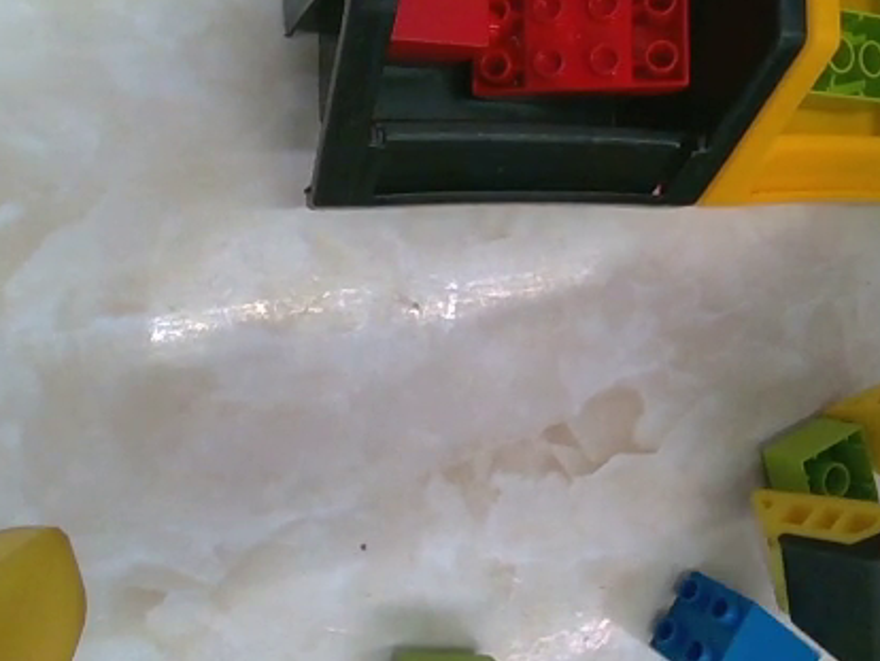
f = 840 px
How far off are the gripper fingertips from the lime lego (cm)? Number only.
24.0
